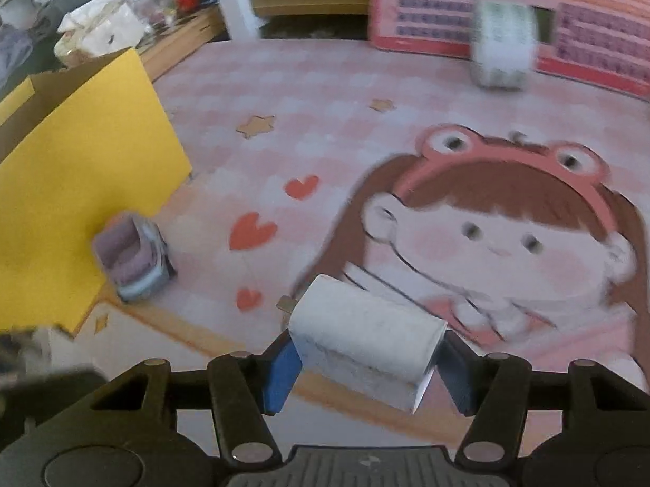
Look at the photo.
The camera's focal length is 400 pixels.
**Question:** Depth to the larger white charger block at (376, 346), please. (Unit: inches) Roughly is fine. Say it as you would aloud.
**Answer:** four inches

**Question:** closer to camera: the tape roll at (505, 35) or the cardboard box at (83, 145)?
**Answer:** the cardboard box

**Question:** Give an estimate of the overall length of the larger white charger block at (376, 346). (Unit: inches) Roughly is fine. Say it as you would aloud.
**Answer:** two inches

